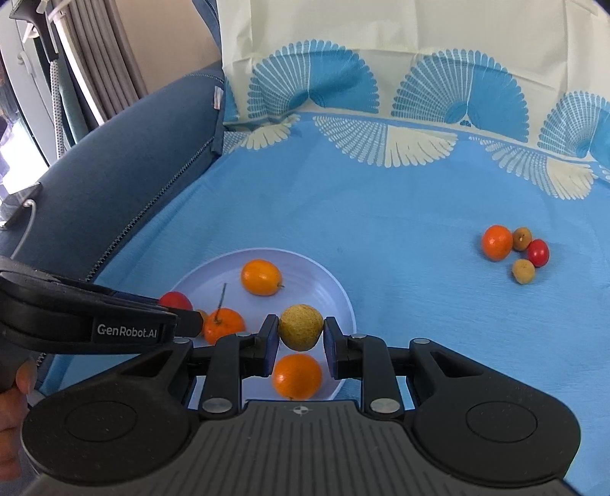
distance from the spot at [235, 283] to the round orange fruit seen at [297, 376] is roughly 126 millimetres
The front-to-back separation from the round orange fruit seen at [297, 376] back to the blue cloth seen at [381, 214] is 136 millimetres.
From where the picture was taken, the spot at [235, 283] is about 281 millimetres away.
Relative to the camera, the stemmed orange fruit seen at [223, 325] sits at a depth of 225 millimetres.
